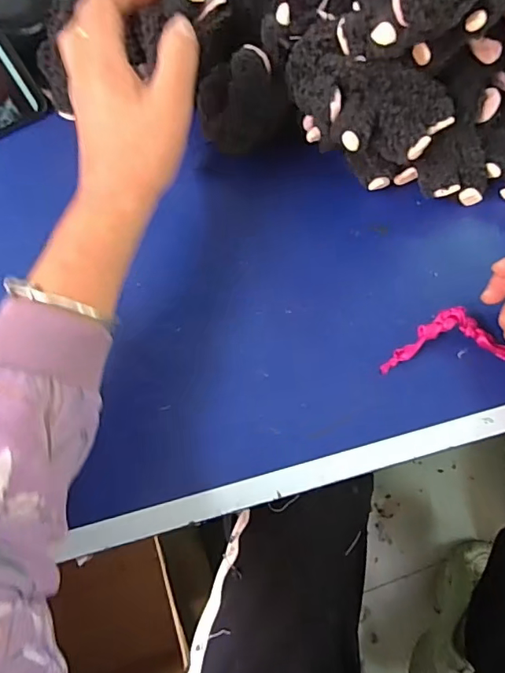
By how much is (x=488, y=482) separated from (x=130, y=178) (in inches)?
31.27

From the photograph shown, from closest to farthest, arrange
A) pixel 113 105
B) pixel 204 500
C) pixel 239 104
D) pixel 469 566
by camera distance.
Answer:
pixel 113 105
pixel 204 500
pixel 239 104
pixel 469 566

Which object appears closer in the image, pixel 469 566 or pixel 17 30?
pixel 17 30

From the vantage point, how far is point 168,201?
438mm

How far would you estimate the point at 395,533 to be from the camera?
821mm

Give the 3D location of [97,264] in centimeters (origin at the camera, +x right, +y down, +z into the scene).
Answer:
(-9.3, -4.4, 32.0)

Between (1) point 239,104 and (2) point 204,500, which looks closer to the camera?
(2) point 204,500

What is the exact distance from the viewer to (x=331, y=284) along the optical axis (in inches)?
16.11

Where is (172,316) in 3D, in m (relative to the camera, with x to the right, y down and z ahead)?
(-0.061, -0.015, 0.414)

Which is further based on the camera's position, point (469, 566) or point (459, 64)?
point (469, 566)

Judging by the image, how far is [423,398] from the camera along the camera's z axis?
36.8 cm

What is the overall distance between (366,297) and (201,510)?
0.688 ft

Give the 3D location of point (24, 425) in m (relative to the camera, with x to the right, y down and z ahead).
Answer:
(-0.121, 0.050, 0.286)

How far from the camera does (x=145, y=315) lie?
0.411 metres

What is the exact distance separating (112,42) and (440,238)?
281 millimetres

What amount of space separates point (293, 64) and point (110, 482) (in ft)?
1.110

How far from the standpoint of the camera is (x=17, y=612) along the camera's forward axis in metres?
0.254

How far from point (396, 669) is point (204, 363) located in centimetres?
68.0

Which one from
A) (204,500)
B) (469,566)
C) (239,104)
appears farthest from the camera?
(469,566)

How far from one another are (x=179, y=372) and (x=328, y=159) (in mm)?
218

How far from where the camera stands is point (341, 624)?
1.398 feet

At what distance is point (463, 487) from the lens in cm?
83.9

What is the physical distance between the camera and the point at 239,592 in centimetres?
43.0
